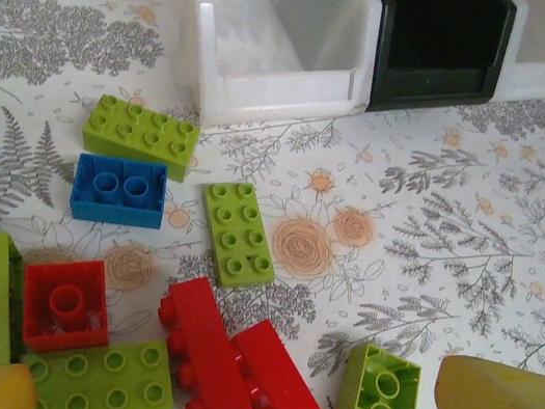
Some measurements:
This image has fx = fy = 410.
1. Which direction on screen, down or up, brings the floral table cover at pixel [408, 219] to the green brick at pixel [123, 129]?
up
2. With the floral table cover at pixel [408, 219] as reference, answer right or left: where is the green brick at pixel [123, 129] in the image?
left
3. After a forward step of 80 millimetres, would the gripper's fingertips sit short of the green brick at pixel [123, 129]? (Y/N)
Y.
